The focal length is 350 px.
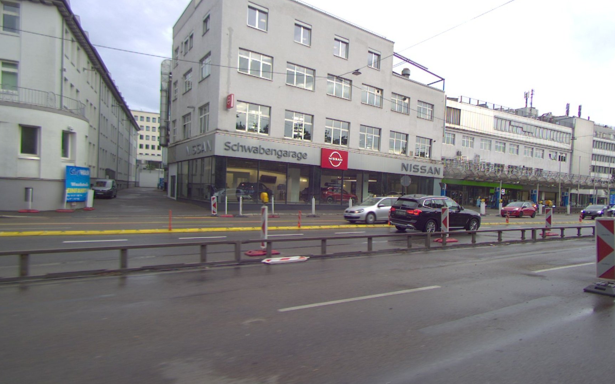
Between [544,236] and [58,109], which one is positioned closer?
[544,236]

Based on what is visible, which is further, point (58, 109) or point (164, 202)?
point (164, 202)

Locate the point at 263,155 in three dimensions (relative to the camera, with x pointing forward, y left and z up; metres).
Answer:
(27.97, 3.47, 2.77)

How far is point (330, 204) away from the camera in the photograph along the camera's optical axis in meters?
32.0

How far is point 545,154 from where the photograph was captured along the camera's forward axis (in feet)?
230

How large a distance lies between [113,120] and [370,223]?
155 ft

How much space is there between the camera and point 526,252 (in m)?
10.1

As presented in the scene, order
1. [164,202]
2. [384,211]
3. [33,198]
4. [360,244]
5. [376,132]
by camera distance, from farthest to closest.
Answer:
[376,132] → [164,202] → [33,198] → [384,211] → [360,244]

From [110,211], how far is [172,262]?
680 inches

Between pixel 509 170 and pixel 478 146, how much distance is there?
690 centimetres

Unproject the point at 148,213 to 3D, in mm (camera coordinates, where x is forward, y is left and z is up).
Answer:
(22621, 10155, -1315)

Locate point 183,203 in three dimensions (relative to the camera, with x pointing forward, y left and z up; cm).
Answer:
(3023, 1063, -97)

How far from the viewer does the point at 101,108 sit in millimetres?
41918

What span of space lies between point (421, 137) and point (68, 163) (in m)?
36.0

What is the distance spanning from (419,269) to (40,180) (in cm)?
2239

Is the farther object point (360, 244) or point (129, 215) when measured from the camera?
point (129, 215)

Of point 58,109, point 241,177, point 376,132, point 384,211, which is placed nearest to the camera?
point 384,211

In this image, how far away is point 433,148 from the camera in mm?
40562

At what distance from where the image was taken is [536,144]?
225 ft

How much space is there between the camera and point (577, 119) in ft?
244

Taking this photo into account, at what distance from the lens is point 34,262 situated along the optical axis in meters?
7.81

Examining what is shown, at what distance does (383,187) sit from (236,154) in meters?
16.4

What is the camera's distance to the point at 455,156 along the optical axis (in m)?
57.8
